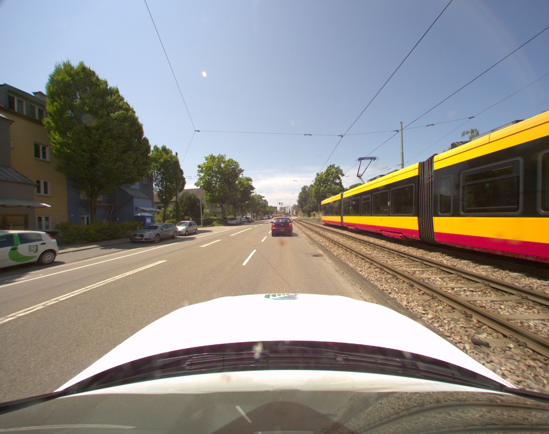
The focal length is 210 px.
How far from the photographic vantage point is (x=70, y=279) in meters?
5.39

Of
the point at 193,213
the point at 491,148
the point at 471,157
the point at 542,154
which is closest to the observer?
the point at 542,154

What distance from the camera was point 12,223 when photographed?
12.8 m

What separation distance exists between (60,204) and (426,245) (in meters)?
25.4

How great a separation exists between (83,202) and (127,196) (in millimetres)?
3499

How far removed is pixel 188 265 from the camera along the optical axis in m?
6.63

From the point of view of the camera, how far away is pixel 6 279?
22.3 ft

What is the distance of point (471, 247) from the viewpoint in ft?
19.1

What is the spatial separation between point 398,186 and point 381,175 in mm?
2968

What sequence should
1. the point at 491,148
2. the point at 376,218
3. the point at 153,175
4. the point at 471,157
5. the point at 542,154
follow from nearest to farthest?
the point at 542,154
the point at 491,148
the point at 471,157
the point at 376,218
the point at 153,175

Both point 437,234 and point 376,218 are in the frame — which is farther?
point 376,218

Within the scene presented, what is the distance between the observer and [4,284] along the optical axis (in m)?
5.83

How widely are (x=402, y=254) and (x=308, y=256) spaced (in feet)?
10.9

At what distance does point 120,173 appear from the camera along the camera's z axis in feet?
55.8

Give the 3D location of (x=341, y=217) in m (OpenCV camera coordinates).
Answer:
(5.72, 0.12, 18.51)

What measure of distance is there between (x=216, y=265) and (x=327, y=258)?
12.6 feet

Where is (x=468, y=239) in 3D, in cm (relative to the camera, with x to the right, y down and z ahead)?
(538, 65, 582)

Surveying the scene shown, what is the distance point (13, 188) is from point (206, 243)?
38.2 feet

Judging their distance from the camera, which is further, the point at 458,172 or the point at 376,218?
the point at 376,218

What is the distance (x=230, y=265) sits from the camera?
6516 mm

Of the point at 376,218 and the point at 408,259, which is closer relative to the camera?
the point at 408,259

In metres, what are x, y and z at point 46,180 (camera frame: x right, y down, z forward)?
(-17.96, -2.70, 15.89)

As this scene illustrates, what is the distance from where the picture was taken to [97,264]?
8.02 m
